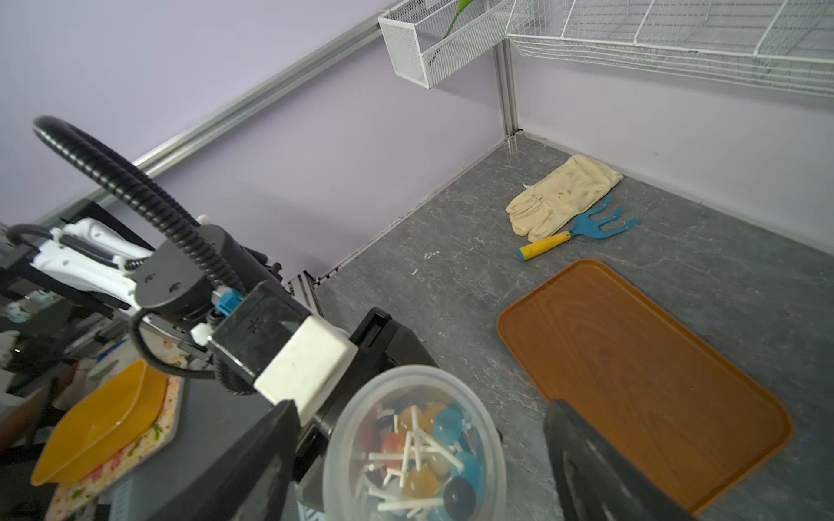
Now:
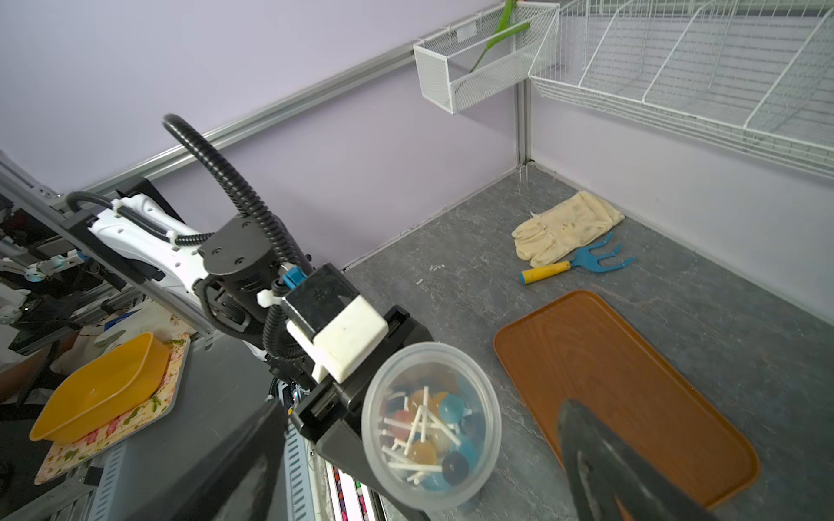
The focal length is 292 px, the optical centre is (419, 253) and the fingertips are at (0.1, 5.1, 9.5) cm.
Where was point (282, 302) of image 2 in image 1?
[212, 342]
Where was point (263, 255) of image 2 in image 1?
[200, 278]
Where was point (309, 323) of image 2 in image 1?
[246, 365]
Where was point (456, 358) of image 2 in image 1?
[436, 379]
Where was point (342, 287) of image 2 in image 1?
[286, 310]
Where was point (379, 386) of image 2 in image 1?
[348, 424]
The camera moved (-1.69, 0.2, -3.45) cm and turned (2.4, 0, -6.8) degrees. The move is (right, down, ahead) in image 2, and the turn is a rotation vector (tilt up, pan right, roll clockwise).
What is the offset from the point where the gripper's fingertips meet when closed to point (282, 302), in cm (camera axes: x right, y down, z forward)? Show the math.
Match in image 1: (212, 342)
Lens distortion: small
Corrected for the turn = (212, 342) rotated by (-2.4, 0, 6.8) degrees = (200, 330)
Disparity in x = 200 - 282 = -82 px
Pixels from centre = 200 - 419 = -219 px
Depth = (focal length * move right - pixels from centre * move ahead) / disparity = (292 * (-1.69) - (-219) * (-3.45)) / (-82) = (-493.48 - 755.55) / (-82) = -1249.03 / (-82) = 15.2 cm
Right of the camera ~ -7.1 cm
Down from the camera ~ 2.4 cm
Offset = (right, down, depth) - fingertips = (-7.1, 2.4, 15.2) - (0.1, 5.1, 9.5) = (-7.2, -2.7, 5.7) cm
Between the fingers? no
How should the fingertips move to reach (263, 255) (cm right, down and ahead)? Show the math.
Match in image 1: (200, 278)
Lens distortion: small
Corrected for the turn = (200, 278) rotated by (-2.4, 0, 6.8) degrees = (197, 264)
Disparity in x = 197 - 263 = -66 px
Pixels from centre = 197 - 419 = -222 px
Depth = (focal length * move right - pixels from centre * move ahead) / disparity = (292 * (-1.69) - (-222) * (-3.45)) / (-66) = (-493.48 - 765.9) / (-66) = -1259.38 / (-66) = 19.1 cm
Right of the camera = (x - centre x) * depth / focal length = (263 - 419) * 19.1 / 292 = -10.2 cm
Down from the camera = (y - centre y) * depth / focal length = (255 - 253) * 19.1 / 292 = 0.1 cm
Offset = (right, down, depth) - fingertips = (-10.2, 0.1, 19.1) - (0.1, 5.1, 9.5) = (-10.3, -5.0, 9.6) cm
Between the fingers? no
